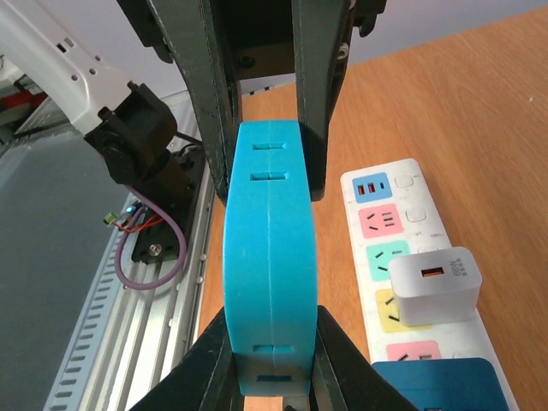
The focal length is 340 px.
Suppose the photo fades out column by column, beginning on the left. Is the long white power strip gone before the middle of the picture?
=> No
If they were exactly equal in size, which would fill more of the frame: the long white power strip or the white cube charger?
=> The white cube charger
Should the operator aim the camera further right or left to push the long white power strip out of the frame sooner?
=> Left
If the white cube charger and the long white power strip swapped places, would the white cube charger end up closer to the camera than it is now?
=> No
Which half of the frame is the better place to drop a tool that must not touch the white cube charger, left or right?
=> Left
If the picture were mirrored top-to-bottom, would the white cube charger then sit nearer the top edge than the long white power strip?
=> Yes
